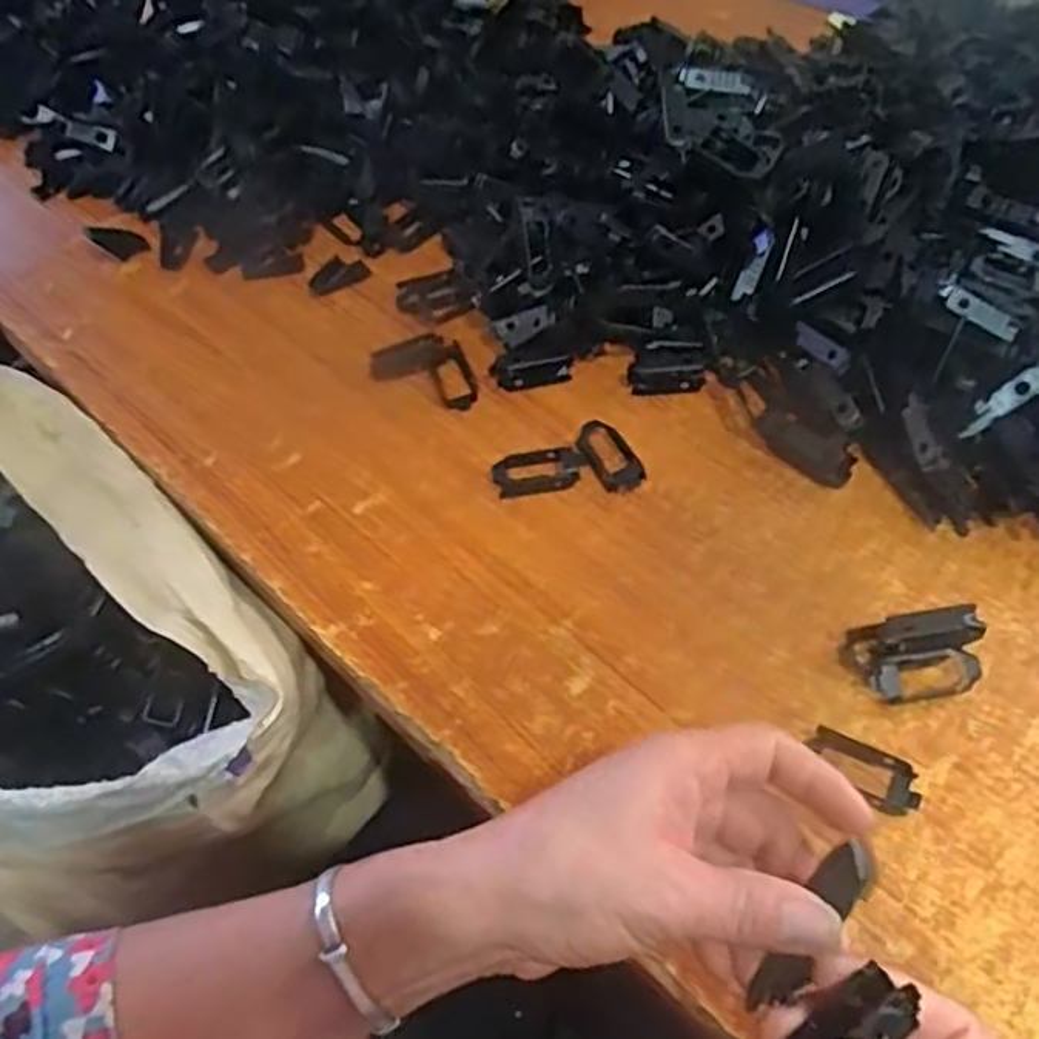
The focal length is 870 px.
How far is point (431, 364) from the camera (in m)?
0.53
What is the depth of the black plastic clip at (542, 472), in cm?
48.4
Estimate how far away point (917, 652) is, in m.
0.39
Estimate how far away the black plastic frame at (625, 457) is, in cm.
49.0
